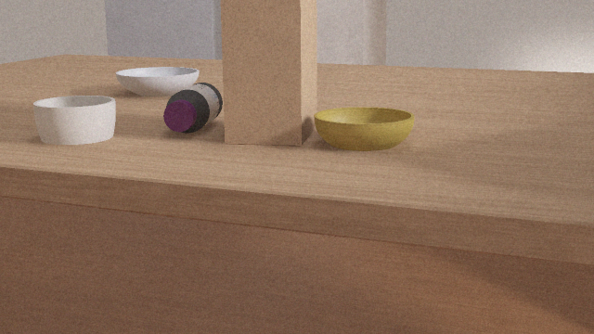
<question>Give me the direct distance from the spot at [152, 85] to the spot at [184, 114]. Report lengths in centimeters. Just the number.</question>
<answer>26.2</answer>
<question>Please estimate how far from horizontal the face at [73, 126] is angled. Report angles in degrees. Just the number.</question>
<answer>84</answer>
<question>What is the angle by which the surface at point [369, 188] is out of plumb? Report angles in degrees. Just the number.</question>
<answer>90</answer>
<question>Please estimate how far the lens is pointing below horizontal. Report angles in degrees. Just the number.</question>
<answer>14</answer>
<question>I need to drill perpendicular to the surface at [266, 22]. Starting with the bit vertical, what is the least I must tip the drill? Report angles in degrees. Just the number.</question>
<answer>90</answer>
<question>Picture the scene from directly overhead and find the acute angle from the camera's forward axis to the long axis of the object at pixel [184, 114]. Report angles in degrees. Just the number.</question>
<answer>9</answer>
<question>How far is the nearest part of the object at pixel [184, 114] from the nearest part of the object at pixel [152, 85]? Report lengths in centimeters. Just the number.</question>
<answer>16.2</answer>
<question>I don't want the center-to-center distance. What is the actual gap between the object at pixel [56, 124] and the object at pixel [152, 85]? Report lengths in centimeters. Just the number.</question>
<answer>20.0</answer>
